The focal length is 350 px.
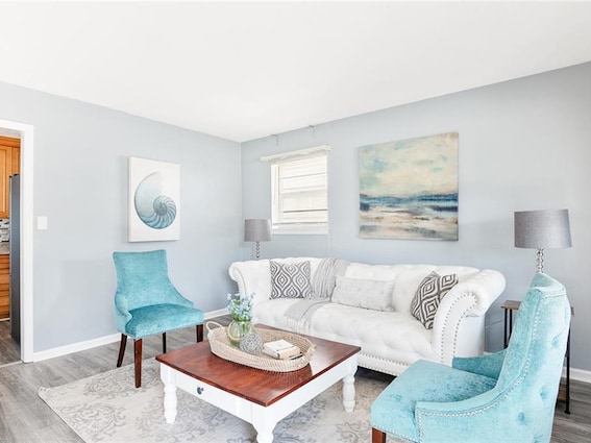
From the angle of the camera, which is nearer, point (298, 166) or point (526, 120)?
point (526, 120)

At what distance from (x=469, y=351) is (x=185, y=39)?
295 cm

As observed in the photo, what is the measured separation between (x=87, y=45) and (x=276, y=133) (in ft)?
8.72

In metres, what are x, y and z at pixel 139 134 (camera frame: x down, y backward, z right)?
(-1.00, -4.07, -1.81)

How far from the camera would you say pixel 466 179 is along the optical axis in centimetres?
334

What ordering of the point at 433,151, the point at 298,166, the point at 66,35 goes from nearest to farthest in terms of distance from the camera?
the point at 66,35 < the point at 433,151 < the point at 298,166

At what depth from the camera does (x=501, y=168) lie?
3.16 metres

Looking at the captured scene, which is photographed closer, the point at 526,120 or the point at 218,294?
the point at 526,120

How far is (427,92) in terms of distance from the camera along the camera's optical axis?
338cm

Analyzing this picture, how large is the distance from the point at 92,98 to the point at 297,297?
2880mm

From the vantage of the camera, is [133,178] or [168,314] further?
[133,178]

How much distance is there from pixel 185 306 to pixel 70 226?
4.78 ft

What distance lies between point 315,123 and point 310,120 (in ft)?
0.48

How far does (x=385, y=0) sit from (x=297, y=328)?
8.36 ft

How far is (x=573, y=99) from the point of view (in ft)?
9.34

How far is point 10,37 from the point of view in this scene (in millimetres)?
2362

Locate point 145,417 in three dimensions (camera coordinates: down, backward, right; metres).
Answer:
(1.24, -2.23, -0.95)

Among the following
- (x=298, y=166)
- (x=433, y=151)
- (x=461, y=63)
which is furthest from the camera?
(x=298, y=166)

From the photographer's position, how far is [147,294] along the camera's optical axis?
3209 mm

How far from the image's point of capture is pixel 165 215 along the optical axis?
4.26 m

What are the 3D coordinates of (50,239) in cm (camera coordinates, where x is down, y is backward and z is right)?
(17, -335, -234)

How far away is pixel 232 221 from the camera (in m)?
5.17

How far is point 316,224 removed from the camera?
4.50 metres
